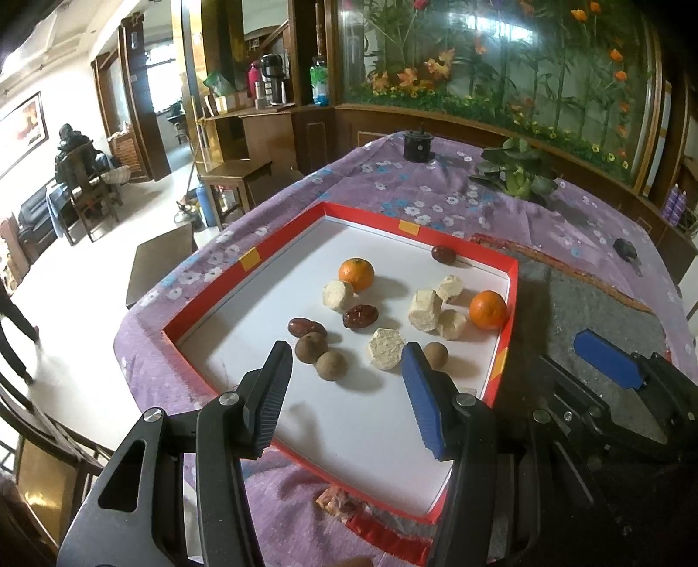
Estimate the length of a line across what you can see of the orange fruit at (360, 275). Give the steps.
Actual size ≈ 3.2 cm
Opposite edges: (343, 262), (371, 283)
Size in the image = √((371 − 343)² + (283 − 262)²) = 35 px
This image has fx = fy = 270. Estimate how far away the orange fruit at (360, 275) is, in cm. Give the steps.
Distance from the camera = focal length × actual size ÷ size in the image = 270 × 3.2 ÷ 35 = 24.7 cm
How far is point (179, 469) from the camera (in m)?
0.06
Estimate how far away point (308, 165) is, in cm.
153.2
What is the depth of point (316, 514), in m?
0.12
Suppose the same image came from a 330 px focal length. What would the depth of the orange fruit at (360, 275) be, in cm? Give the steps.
Distance from the camera = focal length × actual size ÷ size in the image = 330 × 3.2 ÷ 35 = 30.2 cm
